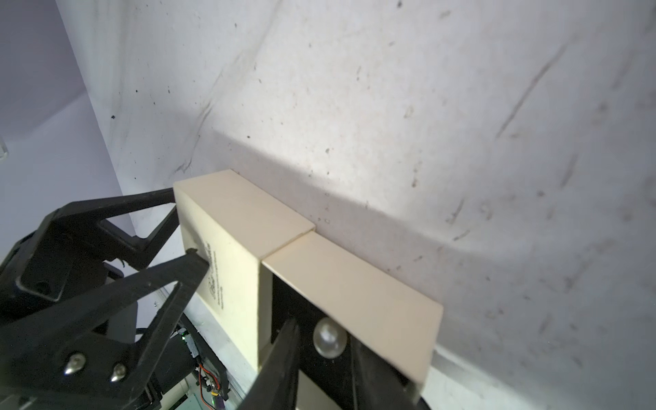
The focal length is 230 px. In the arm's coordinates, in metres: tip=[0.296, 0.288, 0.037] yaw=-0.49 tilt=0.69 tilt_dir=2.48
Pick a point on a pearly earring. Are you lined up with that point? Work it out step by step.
Pearly earring: at (329, 342)
Where the gripper would land if lowered straight down: (325, 332)
Error right in the image ≈ 0.006 m
Error up in the image ≈ 0.003 m
Image right, in the arm's axes = (cos(yaw), sin(yaw)) = (cos(-0.49), sin(-0.49)) = (0.882, -0.471)
Image up, in the arm's axes = (-sin(yaw), cos(yaw)) = (0.471, 0.882)
Move = error right × image right + error up × image up = 0.006 × (0.882, -0.471) + 0.003 × (0.471, 0.882) = (0.007, 0.000) m
New position = tip + move = (0.296, 0.288) + (0.007, 0.000) = (0.303, 0.288) m
Length of the move = √(0.007² + 0.000²) = 0.007 m
Lined up (within 0.02 m)? 0.007 < 0.02, so yes
